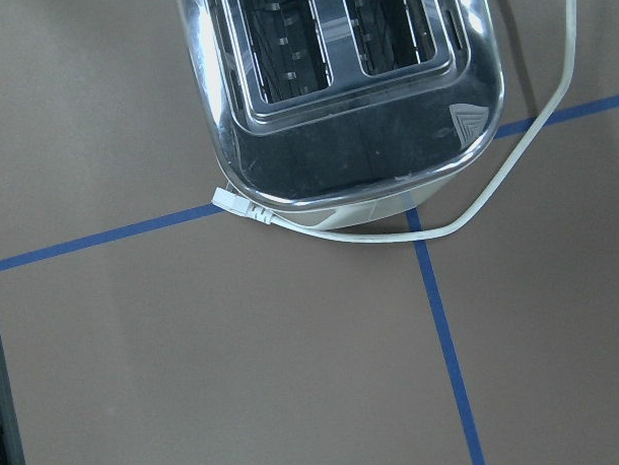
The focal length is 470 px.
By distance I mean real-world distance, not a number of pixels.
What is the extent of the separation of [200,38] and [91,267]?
0.267m

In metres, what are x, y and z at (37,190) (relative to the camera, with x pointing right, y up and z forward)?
(-0.251, 0.039, 0.430)

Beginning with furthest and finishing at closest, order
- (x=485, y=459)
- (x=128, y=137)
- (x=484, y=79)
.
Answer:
(x=128, y=137) → (x=485, y=459) → (x=484, y=79)

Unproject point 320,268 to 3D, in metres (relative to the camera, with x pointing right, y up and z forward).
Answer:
(0.009, -0.031, 0.404)

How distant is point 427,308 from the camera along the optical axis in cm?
39.4

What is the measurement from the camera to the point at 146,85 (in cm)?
42.6

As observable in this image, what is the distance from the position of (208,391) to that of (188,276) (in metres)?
0.101

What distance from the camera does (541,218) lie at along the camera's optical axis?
0.392 m

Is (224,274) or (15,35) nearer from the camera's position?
(224,274)

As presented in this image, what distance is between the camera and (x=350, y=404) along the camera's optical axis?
1.294 feet

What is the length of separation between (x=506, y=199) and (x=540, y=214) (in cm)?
3.0

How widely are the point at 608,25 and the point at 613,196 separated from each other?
0.474 ft

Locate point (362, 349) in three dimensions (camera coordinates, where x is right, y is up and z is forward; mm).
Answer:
(45, -99, 396)

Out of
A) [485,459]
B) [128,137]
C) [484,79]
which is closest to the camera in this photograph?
[484,79]

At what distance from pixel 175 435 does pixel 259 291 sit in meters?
0.144

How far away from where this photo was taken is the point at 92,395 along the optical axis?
1.361 ft

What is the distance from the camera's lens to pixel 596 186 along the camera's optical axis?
38.9 centimetres

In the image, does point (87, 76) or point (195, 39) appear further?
point (87, 76)

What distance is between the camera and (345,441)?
1.289ft

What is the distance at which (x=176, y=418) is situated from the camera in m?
0.407

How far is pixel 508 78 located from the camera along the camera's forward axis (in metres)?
0.401

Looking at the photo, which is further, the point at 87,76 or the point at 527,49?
the point at 87,76

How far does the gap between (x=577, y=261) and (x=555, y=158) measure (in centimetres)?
8.6
